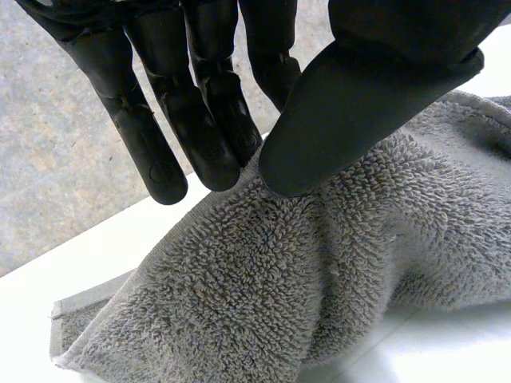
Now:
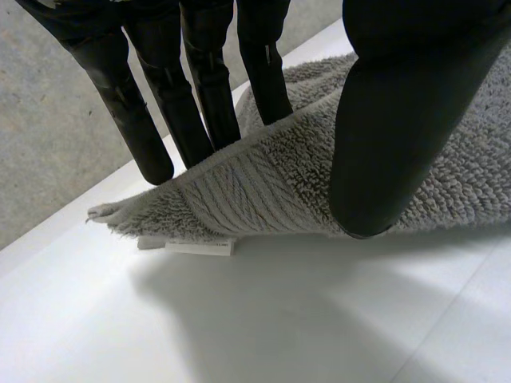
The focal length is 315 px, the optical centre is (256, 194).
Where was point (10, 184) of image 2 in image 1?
[37, 213]
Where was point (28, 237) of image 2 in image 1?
[43, 259]
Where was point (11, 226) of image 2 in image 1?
[32, 247]
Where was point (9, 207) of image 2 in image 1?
[33, 231]
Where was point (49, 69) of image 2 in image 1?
[82, 122]
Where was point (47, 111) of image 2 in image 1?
[75, 155]
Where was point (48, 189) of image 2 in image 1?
[67, 219]
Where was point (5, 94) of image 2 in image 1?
[44, 140]
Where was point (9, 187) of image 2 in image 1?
[35, 215]
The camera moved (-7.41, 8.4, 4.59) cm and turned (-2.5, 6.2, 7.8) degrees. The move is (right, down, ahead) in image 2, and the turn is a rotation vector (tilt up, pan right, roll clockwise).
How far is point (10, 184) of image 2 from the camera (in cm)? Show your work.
Match in image 1: (37, 213)
Lens distortion: small
With the camera's turn undone = (37, 213) rotated by (2.5, -6.2, -7.8) degrees = (-13, 235)
Disparity in y = 235 - 184 = 51 px
Pixels from centre = 235 - 194 = 41 px
Depth = (focal length * move down - pixels from centre * move ahead) / disparity = (315 * 8.4 - 41 * 4.59) / 51 = (2646 - 188.19) / 51 = 2457.81 / 51 = 48.2 cm
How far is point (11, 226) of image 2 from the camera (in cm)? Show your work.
Match in image 1: (32, 247)
Lens distortion: small
With the camera's turn undone = (32, 247) rotated by (2.5, -6.2, -7.8) degrees = (-12, 272)
Disparity in y = 272 - 226 = 46 px
Pixels from centre = 272 - 194 = 78 px
Depth = (focal length * move down - pixels from centre * move ahead) / disparity = (315 * 8.4 - 78 * 4.59) / 46 = (2646 - 358.02) / 46 = 2287.98 / 46 = 49.7 cm
